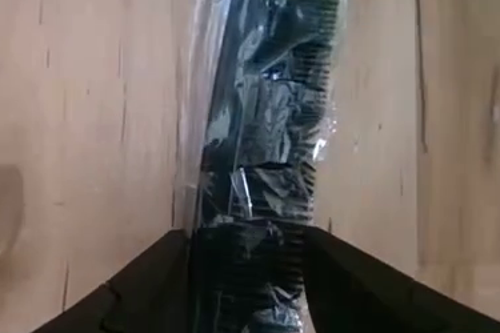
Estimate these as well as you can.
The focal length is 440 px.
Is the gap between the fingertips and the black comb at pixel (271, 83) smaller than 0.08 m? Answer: yes
